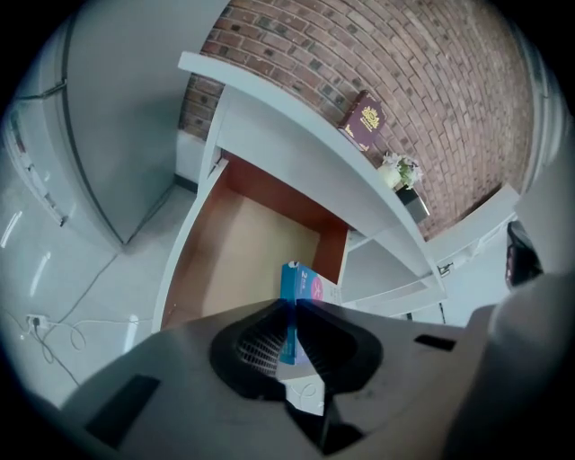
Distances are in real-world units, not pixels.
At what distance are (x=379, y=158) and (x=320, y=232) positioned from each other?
59.6 centimetres

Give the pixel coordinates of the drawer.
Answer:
[229,247]

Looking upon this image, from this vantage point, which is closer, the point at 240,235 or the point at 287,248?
the point at 240,235

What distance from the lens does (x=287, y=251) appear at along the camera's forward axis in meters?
0.329

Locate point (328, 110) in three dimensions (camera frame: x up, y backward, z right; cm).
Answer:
(51.6, -45.8, 17.0)

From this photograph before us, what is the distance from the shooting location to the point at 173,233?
757 mm

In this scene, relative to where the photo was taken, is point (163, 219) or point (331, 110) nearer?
point (331, 110)

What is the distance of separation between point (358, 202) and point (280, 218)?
7.29 inches

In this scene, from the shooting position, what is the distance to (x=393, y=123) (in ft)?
1.456

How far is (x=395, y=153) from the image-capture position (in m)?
0.553

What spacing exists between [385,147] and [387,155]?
1.80 inches

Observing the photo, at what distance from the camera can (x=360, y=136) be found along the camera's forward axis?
1.432ft

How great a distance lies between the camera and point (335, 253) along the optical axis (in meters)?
0.296

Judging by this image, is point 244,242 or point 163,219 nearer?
point 244,242

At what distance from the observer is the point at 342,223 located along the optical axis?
305 mm

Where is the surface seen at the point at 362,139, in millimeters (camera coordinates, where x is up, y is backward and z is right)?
(362, -446, 296)

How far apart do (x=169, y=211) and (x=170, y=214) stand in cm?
2.2

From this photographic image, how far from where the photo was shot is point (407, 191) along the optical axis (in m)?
0.555
